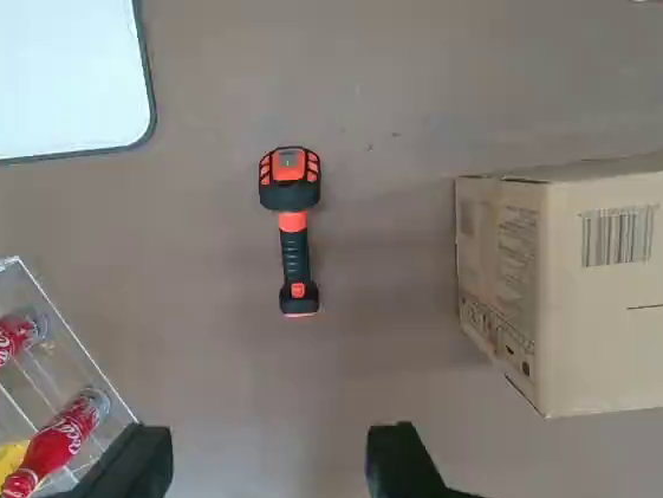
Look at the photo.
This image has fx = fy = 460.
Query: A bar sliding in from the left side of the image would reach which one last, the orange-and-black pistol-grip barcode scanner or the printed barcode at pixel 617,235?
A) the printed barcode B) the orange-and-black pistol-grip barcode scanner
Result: A)
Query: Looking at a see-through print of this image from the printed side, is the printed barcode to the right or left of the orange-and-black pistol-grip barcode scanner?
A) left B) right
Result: B)
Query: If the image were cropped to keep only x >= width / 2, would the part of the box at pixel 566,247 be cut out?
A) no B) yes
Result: A)
